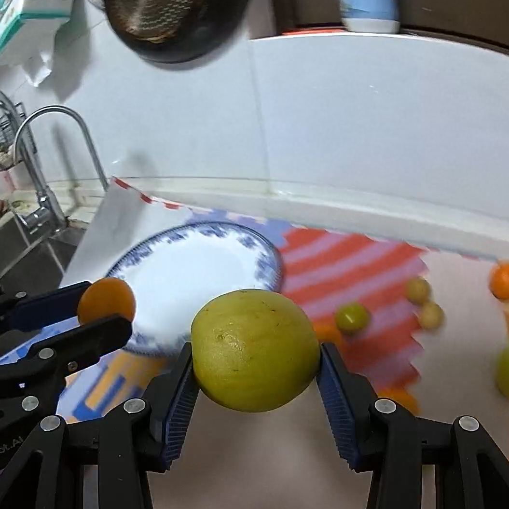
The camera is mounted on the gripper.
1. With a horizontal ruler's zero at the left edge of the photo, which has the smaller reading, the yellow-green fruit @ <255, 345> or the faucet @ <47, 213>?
the faucet
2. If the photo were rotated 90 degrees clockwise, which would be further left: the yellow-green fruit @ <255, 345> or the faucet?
the yellow-green fruit
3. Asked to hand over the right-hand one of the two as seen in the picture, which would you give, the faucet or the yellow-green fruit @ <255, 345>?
the yellow-green fruit
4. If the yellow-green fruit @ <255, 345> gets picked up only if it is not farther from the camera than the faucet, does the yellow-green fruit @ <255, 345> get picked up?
yes
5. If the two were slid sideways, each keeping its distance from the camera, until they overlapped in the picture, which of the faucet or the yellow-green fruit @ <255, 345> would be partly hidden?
the faucet
